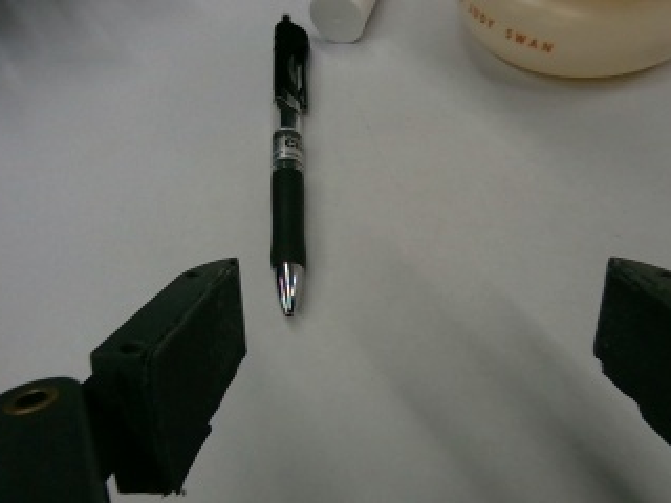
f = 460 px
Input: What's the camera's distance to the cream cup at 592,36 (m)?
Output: 0.141 m
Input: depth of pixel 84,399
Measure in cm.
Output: 6.6 cm
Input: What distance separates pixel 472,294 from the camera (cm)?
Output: 13.7 cm
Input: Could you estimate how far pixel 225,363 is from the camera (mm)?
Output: 89 mm
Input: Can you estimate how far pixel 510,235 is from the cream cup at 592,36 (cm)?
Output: 7.1 cm
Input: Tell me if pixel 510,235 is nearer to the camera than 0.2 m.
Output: Yes
